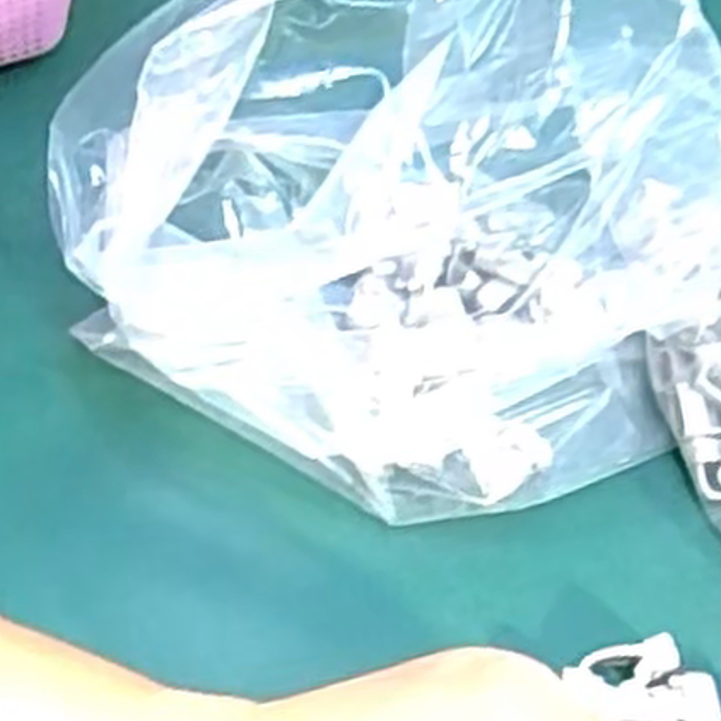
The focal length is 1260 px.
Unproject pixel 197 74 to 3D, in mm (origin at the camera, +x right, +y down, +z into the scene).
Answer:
(-43, -76, 334)

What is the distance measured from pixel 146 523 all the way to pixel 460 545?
0.268 feet

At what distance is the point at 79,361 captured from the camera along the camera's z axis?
0.351 meters

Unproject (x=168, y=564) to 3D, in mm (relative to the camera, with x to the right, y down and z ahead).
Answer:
(-49, 52, 323)

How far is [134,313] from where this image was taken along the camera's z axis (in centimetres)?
30.9

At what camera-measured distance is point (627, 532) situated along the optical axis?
335 mm

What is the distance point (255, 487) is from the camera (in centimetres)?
33.3

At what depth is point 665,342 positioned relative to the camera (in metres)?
0.359

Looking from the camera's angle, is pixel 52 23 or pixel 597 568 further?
pixel 52 23

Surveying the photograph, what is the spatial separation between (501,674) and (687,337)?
0.157m

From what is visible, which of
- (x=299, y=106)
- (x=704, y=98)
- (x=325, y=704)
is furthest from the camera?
(x=299, y=106)

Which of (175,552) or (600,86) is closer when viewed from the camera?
(600,86)

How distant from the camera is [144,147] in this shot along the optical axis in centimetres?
33.2

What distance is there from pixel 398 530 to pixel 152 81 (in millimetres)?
134

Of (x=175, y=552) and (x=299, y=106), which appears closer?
(x=175, y=552)

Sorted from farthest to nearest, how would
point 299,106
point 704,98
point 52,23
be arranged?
point 52,23 > point 299,106 > point 704,98

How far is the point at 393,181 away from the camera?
0.915 ft

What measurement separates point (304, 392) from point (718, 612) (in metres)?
0.119

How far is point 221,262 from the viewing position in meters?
0.300

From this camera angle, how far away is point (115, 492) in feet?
1.097

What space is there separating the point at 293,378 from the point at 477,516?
0.202 feet

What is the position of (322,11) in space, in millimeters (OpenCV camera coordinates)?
(-11, -100, 360)

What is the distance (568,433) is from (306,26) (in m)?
0.137
